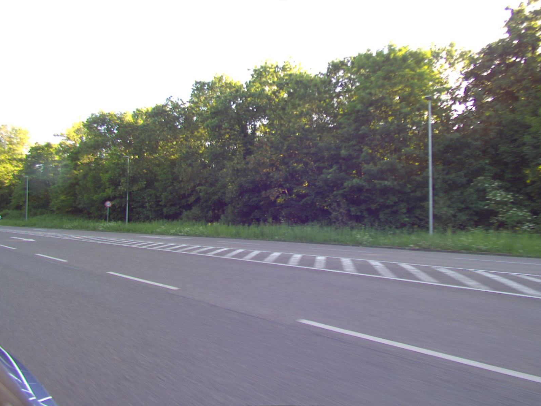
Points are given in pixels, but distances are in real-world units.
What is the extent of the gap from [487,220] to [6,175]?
3801 inches

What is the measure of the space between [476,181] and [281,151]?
45.6 feet

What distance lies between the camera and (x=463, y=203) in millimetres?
21337

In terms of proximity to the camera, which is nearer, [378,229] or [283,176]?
[378,229]

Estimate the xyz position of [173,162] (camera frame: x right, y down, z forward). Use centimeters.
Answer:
(-1260, -511, 4484)

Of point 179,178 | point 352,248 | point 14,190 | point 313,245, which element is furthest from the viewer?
point 14,190

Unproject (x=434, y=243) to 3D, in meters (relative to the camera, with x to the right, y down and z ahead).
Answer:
(7.76, 1.88, 15.63)

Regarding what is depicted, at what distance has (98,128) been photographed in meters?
47.8

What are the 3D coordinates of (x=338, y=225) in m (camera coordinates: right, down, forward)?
(5.06, 1.61, 24.66)

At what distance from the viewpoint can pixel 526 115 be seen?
20.0m

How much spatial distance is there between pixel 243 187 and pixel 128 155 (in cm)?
2366

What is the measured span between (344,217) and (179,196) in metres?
21.5

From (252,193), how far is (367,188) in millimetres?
12828

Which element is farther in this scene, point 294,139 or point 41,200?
point 41,200

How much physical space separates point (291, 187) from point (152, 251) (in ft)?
49.9

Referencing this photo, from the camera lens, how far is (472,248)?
47.4 ft

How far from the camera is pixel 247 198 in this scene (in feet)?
96.5

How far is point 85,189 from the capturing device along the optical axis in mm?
49602

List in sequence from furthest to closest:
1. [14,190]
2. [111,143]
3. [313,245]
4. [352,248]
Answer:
[14,190] → [111,143] → [313,245] → [352,248]

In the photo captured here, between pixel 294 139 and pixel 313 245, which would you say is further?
pixel 294 139

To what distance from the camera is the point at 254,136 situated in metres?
36.7

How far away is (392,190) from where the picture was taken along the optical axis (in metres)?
24.9

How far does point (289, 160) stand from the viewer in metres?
27.1
